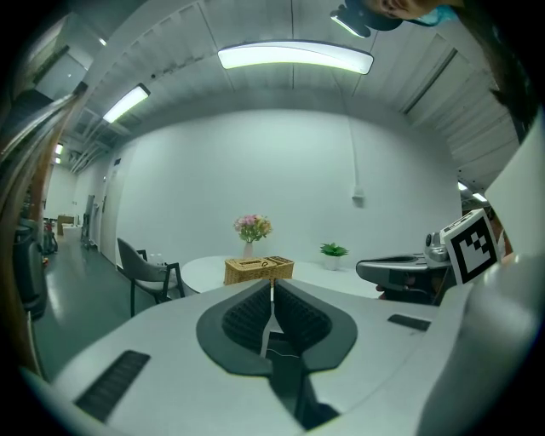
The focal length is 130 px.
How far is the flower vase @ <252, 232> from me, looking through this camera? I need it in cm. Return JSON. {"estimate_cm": 80.8}
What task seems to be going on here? The gripper seems to be facing the tan container on the table, perhaps to handle it, though the exact task isn't clear.
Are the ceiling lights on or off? They are on.
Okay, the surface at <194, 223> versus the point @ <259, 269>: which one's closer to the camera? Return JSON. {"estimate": "point @ <259, 269>"}
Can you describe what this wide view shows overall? It shows an indoor room with white walls and bright ceiling lights, seen past a dark gripper in the foreground. A white table holds pink flowers, a tan woven-looking container and a small green plant, with an empty chair beside it. A corridor runs back on the left, and a black-and-white square marker is on the right.
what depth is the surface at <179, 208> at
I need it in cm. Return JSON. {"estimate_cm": 115.0}
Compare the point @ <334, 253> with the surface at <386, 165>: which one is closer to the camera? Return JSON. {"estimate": "point @ <334, 253>"}
